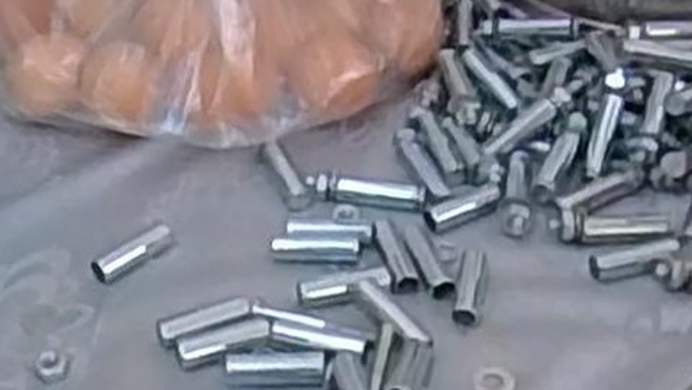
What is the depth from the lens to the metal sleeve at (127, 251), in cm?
52.6
